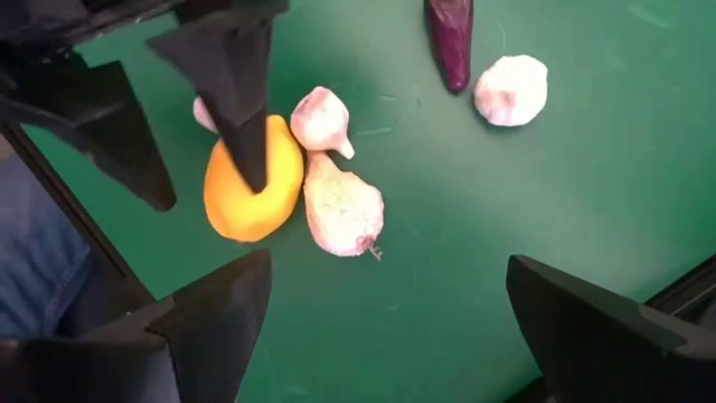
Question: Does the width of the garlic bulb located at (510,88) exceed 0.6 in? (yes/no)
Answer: Yes.

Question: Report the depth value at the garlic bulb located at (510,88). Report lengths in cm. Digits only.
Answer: 17.7

